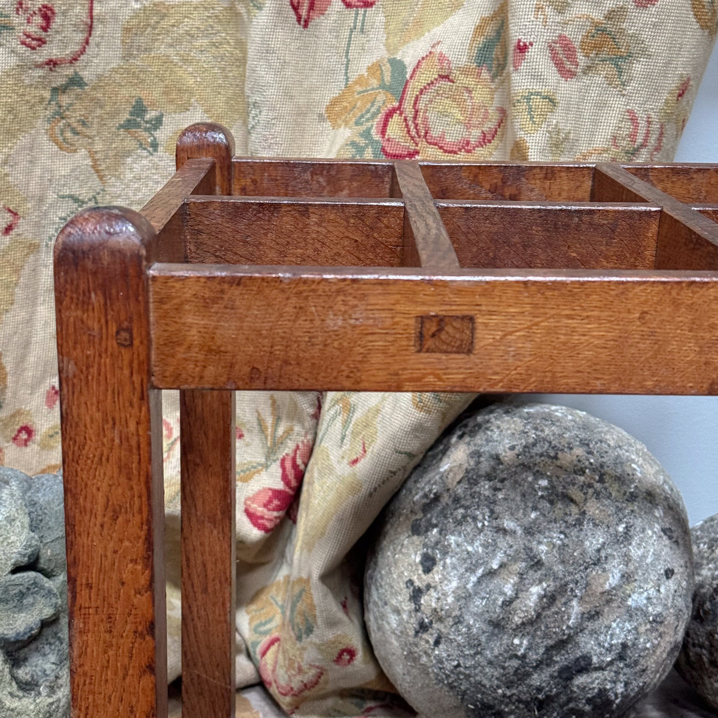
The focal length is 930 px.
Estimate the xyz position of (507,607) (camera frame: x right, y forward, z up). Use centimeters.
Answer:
(13, 80, -21)

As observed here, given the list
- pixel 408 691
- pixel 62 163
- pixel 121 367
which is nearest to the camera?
pixel 121 367

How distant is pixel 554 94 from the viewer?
87cm

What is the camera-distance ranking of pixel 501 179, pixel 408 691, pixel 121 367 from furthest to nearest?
pixel 408 691 > pixel 501 179 > pixel 121 367

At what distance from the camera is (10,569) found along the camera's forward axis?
86 cm

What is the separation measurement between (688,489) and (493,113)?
548 millimetres

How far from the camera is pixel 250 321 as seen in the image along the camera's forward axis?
0.43 m

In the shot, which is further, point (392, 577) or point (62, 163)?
point (62, 163)

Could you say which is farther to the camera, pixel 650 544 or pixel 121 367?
pixel 650 544

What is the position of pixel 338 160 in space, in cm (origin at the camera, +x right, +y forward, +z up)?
(-2, 73, 16)

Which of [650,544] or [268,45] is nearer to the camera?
[650,544]

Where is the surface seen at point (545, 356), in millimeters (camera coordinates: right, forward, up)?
(88, 442, 1)

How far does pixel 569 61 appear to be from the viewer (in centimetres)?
86

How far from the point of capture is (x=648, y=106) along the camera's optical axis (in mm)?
863

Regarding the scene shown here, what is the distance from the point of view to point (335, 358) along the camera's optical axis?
1.45ft

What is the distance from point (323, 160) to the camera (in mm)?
722

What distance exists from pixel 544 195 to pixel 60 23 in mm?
566

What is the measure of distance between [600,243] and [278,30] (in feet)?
1.79

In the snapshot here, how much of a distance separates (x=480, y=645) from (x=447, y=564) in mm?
73

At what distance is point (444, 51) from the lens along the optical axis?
36.2 inches

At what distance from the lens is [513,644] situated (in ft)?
2.60

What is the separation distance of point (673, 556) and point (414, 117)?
1.61ft

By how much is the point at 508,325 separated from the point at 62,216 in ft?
2.45
